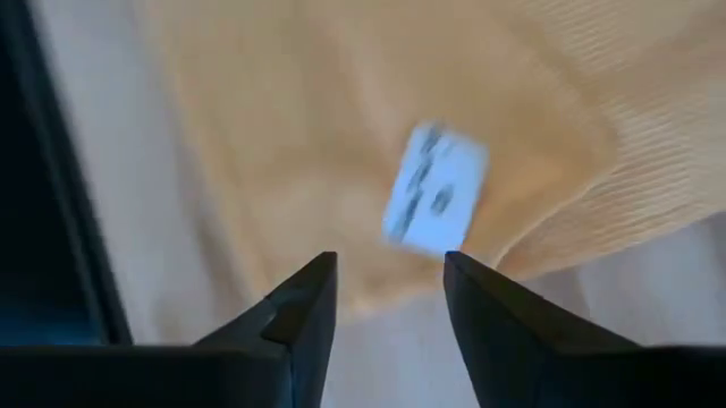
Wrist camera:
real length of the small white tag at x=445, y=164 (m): 0.059
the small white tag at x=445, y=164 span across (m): 0.039
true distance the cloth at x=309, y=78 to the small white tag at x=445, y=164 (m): 0.077
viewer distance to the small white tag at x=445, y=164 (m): 0.172
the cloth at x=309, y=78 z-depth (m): 0.178
